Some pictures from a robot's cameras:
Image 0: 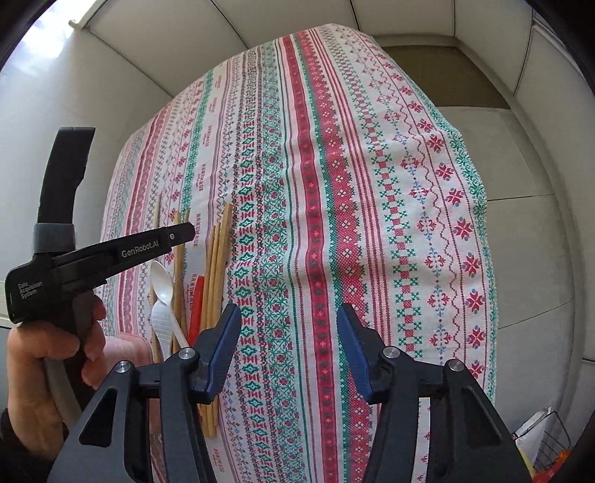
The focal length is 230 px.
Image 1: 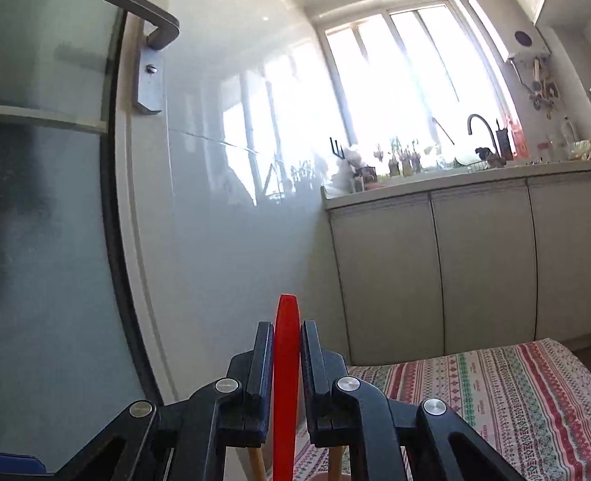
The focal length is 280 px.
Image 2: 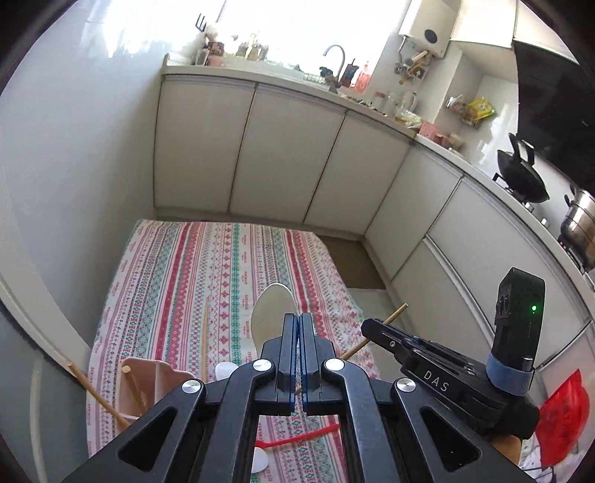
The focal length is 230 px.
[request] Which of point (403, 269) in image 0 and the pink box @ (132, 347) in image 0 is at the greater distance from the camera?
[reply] the pink box @ (132, 347) in image 0
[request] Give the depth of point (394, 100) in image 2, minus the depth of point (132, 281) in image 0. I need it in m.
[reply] 0.858 m
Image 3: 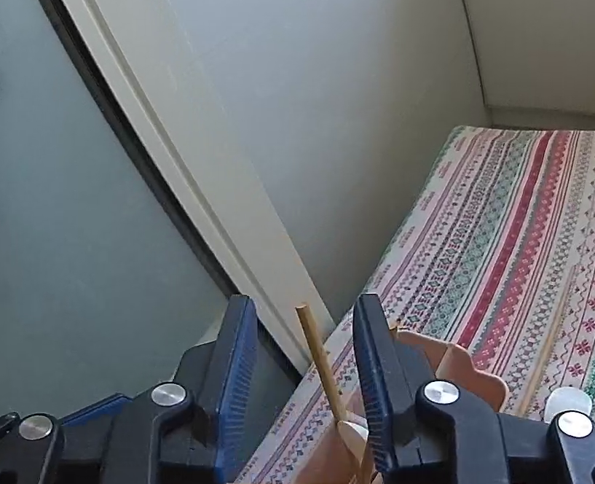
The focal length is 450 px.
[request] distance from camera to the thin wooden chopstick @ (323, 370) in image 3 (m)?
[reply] 0.275 m
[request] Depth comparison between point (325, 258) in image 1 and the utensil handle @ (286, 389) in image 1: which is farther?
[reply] point (325, 258) in image 1
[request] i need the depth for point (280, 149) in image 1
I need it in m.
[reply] 0.832 m
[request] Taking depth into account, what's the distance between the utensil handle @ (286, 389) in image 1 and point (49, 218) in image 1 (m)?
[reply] 0.233 m
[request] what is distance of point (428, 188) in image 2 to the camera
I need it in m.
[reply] 0.879 m
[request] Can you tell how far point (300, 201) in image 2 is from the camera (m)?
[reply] 1.123 m
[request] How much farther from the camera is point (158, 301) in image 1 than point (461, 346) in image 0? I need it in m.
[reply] 0.129 m
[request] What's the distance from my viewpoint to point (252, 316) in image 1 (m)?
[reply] 0.585 m
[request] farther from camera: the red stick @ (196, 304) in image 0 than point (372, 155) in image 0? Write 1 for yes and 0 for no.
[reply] 1
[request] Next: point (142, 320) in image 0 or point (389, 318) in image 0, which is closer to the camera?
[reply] point (389, 318) in image 0
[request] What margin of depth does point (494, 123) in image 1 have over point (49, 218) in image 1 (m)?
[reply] 1.087 m
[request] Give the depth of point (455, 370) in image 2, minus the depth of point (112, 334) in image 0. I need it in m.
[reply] -0.169 m
